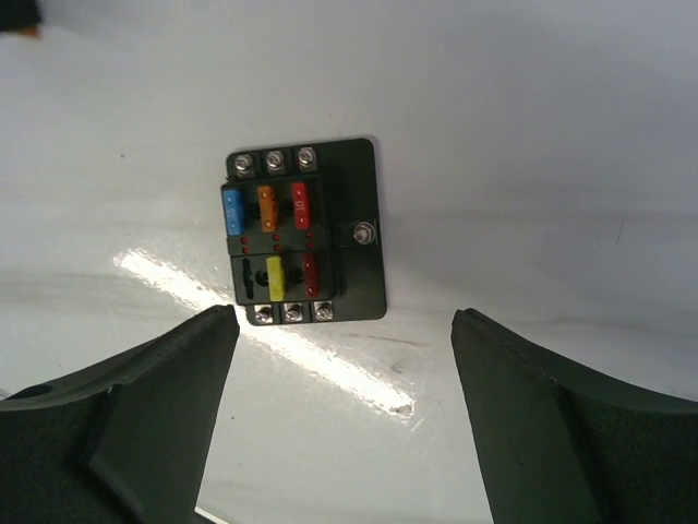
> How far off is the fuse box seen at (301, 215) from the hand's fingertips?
4.9 centimetres
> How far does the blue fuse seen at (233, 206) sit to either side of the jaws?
Left 4.4 centimetres
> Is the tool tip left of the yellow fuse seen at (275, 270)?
No
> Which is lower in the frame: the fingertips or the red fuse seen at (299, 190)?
The fingertips
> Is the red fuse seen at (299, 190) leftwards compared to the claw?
Yes
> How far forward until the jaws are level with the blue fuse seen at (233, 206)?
5.2 centimetres
